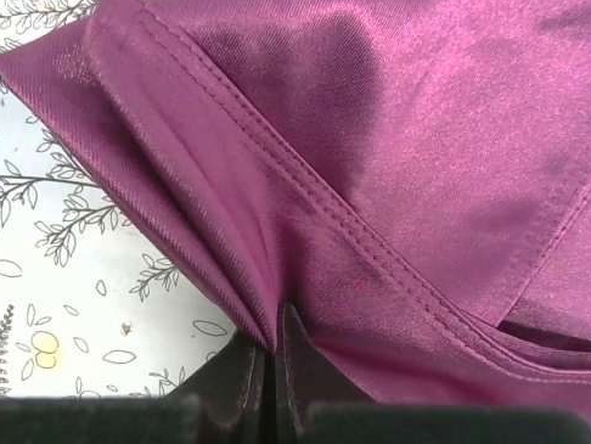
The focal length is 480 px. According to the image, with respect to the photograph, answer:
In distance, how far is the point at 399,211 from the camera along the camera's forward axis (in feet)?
0.474

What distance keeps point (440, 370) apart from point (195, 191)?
0.096 metres

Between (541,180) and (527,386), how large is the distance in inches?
2.53

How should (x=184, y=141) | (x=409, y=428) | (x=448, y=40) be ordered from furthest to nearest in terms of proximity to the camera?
1. (x=448, y=40)
2. (x=184, y=141)
3. (x=409, y=428)

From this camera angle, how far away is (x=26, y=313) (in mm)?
148

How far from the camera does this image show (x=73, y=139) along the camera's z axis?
0.319 ft

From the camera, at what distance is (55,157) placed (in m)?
0.140

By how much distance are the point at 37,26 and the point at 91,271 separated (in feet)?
0.237

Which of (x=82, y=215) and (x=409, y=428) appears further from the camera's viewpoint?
(x=82, y=215)

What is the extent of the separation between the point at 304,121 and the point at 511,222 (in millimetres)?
70

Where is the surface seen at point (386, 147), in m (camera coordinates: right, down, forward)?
(0.026, -0.021, 0.139)

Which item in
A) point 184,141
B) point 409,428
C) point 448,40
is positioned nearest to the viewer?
point 409,428

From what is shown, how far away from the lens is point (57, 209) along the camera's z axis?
0.143 metres

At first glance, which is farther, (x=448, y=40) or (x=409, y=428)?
(x=448, y=40)

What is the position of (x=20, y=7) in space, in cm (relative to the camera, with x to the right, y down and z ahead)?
(-7.7, -6.0, 13.3)

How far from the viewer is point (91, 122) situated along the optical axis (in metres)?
0.099

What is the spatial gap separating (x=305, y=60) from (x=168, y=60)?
36 mm

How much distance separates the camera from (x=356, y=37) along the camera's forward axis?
4.91 inches

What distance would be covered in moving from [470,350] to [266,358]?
7.6 cm

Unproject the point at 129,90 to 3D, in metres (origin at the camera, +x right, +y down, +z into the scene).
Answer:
(-0.036, -0.028, 0.103)

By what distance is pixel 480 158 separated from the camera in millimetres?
143

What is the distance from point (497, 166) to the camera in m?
0.143

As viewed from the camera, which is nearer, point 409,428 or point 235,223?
point 409,428
